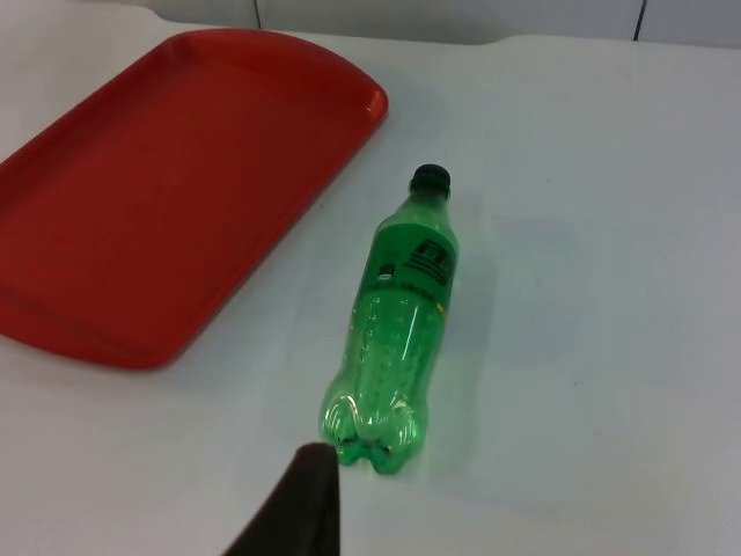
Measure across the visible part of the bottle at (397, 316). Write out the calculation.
Actual size ≈ 5.9 cm
Endpoints: (354, 305), (444, 328)
Apparent size = √((444 − 354)² + (328 − 305)²) = 93 px
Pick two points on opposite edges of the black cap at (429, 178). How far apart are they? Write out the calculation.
Actual size ≈ 2.8 cm
Endpoints: (414, 176), (450, 183)
Apparent size = √((450 − 414)² + (183 − 176)²) = 37 px
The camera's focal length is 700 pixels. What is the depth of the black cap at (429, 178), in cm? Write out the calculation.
Depth = focal length × actual size ÷ apparent size = 700 × 2.8 ÷ 37 = 53.0 cm
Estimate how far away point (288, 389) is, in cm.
46.4
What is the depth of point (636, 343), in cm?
47.4
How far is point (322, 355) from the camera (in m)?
0.48
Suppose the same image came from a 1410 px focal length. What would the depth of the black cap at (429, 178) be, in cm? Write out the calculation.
Depth = focal length × actual size ÷ apparent size = 1410 × 2.8 ÷ 37 = 106.7 cm
